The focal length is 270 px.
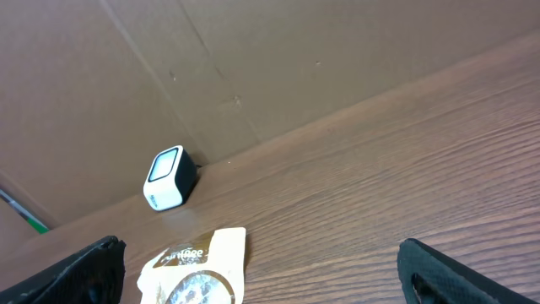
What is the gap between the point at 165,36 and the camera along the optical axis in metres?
0.555

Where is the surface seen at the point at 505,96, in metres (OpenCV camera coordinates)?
(0.336, -0.076, 0.382)

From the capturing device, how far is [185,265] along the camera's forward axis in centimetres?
32.8

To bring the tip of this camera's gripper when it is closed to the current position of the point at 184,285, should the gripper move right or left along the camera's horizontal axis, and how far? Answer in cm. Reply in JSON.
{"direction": "left", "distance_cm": 9.7}

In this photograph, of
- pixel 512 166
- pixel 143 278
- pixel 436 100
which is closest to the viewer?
pixel 512 166

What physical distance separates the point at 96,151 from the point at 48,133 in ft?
0.428

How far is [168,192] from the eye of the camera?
0.562 metres

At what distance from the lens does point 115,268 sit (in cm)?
8.9

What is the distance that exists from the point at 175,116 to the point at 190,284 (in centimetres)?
42.5

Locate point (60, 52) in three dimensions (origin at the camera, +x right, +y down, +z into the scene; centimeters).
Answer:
(-45.6, -21.6, 59.5)

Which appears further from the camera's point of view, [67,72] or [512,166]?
[67,72]

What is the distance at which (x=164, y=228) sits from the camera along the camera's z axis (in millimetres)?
531

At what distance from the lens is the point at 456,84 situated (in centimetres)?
46.6

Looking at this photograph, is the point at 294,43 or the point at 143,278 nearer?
the point at 143,278

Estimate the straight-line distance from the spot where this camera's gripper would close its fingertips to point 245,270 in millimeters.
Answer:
275

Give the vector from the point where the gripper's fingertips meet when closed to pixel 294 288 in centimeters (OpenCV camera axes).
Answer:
(2.8, 11.2, 19.5)

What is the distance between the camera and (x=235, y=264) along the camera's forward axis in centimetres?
33.3

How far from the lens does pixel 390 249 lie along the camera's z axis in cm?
27.5

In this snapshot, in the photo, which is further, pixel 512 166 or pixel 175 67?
pixel 175 67

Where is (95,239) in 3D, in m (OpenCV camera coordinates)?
(-0.409, 0.211, 0.645)

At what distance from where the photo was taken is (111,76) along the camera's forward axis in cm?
61.2

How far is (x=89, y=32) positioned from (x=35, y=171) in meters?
0.492

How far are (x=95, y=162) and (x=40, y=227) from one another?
42.0cm

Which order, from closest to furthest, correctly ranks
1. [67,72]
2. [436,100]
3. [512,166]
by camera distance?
[512,166] → [436,100] → [67,72]

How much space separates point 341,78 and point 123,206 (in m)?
0.644

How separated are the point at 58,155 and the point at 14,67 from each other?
243mm

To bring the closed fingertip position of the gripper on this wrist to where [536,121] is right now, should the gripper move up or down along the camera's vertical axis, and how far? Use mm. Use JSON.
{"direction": "up", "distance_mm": 70}
